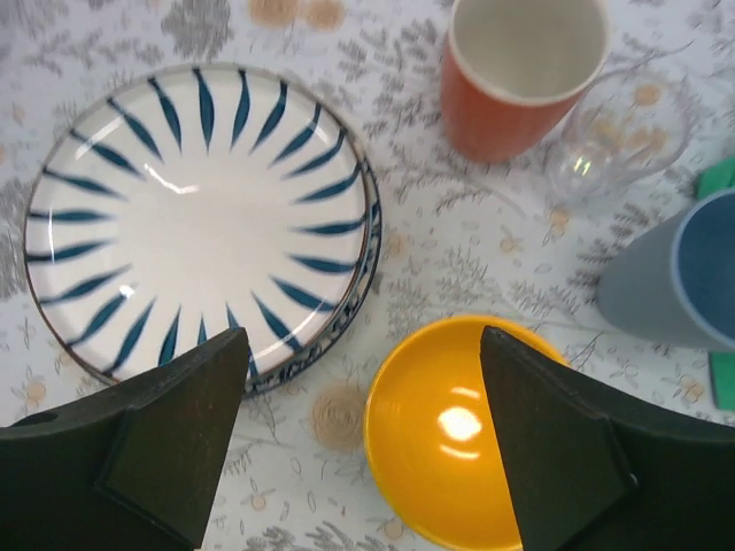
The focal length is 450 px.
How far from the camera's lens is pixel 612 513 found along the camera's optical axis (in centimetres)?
6.9

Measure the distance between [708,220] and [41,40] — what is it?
47.5 cm

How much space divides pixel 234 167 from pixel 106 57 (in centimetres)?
17.2

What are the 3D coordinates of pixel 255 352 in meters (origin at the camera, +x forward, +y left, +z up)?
(0.251, 0.063, -0.040)

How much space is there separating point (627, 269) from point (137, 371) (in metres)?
0.278

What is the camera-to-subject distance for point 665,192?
1.033 feet

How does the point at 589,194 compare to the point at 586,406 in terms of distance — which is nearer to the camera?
the point at 586,406

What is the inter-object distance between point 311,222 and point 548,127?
0.482 ft

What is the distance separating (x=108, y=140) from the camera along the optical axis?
0.923ft

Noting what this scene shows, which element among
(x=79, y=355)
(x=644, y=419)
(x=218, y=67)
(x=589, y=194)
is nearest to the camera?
(x=644, y=419)

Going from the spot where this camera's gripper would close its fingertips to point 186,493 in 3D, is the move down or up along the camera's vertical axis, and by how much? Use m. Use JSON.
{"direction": "down", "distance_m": 0.029}

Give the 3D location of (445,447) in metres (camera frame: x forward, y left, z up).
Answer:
(0.271, -0.046, -0.100)

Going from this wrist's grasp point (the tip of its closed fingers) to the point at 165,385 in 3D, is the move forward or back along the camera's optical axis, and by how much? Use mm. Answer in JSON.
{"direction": "back", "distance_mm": 55}

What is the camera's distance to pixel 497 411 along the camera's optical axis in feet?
0.428

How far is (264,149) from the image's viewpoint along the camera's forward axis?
0.920ft

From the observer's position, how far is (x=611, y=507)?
0.069 meters

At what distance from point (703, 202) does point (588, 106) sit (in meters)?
0.146

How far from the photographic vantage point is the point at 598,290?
0.298m

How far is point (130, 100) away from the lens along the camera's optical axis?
0.283 meters

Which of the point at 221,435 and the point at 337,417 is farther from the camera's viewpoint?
the point at 337,417

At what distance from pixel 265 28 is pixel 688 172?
0.330 m

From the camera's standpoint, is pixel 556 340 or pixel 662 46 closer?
pixel 556 340

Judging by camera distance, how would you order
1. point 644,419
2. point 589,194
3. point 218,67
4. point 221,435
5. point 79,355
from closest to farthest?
point 644,419, point 221,435, point 79,355, point 218,67, point 589,194

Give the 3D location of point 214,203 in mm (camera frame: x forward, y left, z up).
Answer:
(275, 94, 47)

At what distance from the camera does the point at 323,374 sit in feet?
0.993

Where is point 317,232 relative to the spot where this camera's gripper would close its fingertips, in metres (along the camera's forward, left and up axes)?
(0.118, 0.028, 0.048)

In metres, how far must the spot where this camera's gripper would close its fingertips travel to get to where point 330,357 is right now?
0.160
